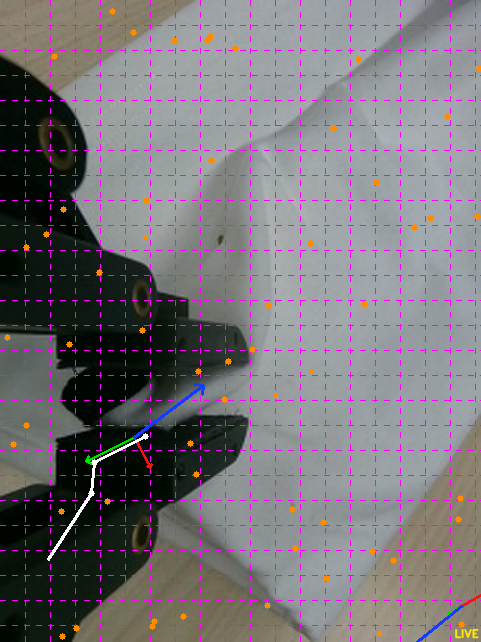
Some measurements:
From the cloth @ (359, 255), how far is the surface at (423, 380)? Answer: 6.7 cm or so.
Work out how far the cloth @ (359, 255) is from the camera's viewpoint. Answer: Estimated at 18.9 cm.
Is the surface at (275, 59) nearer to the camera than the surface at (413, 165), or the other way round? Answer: The nearer one is the surface at (275, 59).
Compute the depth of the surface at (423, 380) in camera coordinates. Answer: Somewhere near 20.3 cm.
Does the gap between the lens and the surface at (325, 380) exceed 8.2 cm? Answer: yes
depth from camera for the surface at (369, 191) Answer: I'd say 19.4 cm.
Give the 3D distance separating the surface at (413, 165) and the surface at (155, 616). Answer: Approximately 21.8 cm.
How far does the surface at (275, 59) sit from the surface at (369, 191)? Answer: Roughly 6.5 cm in a straight line.
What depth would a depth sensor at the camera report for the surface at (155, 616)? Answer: That's 14.0 cm.
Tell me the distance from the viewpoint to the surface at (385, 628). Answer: Depth: 19.3 cm.
